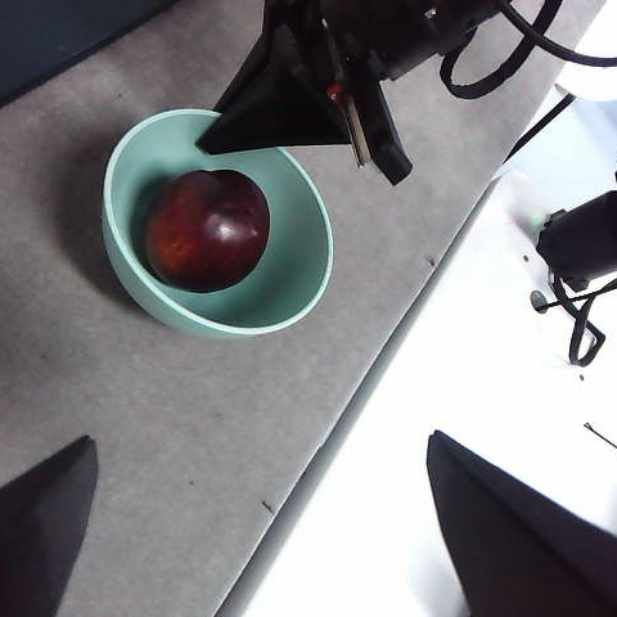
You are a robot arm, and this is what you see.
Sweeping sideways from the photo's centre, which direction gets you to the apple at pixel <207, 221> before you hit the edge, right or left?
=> left
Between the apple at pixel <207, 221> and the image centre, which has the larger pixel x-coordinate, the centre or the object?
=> the centre
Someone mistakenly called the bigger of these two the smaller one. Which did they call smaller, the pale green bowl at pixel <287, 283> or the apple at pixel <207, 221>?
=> the pale green bowl
